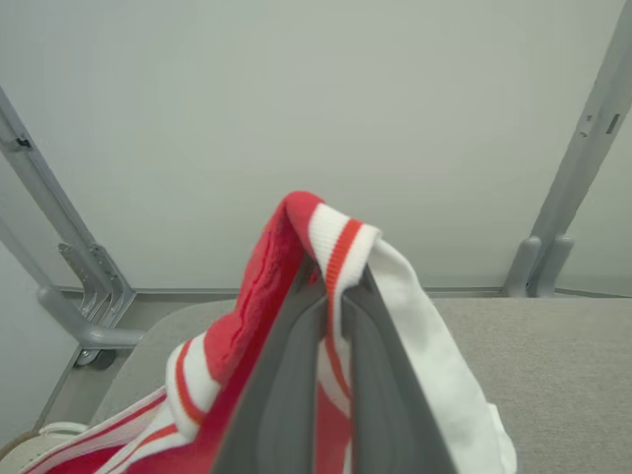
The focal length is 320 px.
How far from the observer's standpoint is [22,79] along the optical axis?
0.514 meters

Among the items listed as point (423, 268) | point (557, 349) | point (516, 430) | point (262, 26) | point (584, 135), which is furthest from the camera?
point (423, 268)

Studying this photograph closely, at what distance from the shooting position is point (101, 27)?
1.520 feet

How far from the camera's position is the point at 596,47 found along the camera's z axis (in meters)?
0.439

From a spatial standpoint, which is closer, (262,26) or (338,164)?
(262,26)

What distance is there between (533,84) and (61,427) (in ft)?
3.093

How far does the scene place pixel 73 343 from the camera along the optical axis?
714 mm

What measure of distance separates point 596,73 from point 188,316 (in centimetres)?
70.9

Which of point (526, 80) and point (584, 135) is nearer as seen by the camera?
point (526, 80)

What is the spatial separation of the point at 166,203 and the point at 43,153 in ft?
0.796

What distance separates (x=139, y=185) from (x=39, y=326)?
13.31 inches

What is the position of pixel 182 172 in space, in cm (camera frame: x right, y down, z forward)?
(-25.5, -12.5, 61.6)

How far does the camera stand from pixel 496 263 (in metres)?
0.718

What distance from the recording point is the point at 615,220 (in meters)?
0.622

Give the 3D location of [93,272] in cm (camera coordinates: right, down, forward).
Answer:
(-54.2, 8.7, 78.7)

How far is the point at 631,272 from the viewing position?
707 millimetres

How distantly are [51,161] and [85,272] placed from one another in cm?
28.3

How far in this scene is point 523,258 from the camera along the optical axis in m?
0.692

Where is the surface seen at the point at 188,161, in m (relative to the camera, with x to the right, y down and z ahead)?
(-0.238, -0.142, 0.602)

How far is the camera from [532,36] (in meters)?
0.438

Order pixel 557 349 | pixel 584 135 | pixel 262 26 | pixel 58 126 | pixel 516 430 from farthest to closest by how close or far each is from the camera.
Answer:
pixel 58 126 > pixel 584 135 > pixel 262 26 > pixel 557 349 > pixel 516 430

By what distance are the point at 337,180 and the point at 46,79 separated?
0.520m

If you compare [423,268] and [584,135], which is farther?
[423,268]
